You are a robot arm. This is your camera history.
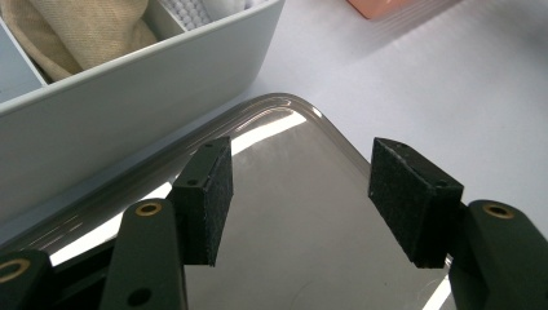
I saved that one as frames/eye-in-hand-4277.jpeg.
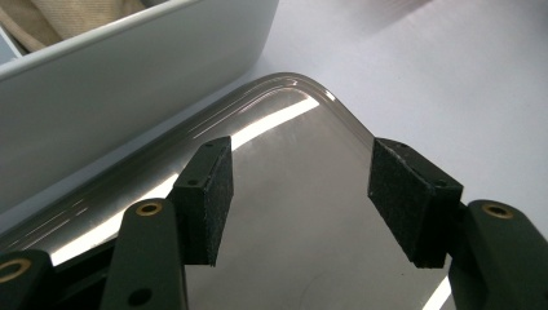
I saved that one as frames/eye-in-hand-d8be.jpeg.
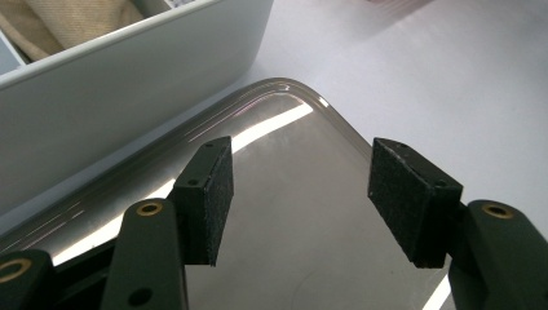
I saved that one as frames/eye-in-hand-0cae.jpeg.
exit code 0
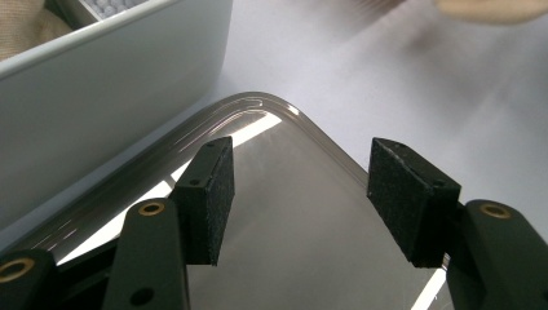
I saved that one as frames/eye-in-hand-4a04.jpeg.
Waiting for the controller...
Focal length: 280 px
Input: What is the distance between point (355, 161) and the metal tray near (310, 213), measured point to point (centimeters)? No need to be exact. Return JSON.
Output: {"answer_cm": 4}
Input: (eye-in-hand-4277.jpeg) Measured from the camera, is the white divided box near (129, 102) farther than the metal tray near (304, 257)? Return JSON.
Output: {"answer": false}
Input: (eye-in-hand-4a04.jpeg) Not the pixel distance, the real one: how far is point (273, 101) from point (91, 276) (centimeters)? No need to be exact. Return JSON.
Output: {"answer_cm": 13}
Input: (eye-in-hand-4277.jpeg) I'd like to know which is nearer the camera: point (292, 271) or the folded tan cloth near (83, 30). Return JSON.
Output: {"answer": "folded tan cloth near (83, 30)"}
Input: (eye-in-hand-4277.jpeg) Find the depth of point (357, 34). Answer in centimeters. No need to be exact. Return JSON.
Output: {"answer_cm": 25}
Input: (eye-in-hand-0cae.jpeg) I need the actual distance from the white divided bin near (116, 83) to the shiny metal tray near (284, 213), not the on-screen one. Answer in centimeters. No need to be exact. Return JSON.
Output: {"answer_cm": 10}
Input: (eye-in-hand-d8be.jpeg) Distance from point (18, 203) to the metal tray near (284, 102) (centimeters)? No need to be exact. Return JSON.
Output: {"answer_cm": 14}
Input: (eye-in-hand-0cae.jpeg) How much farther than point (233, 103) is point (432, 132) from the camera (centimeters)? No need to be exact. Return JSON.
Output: {"answer_cm": 3}
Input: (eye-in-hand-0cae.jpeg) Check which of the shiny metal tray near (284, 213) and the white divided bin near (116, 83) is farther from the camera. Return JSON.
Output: {"answer": "shiny metal tray"}
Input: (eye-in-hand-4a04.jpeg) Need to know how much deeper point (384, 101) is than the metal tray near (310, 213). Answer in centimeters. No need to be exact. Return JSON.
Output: {"answer_cm": 4}
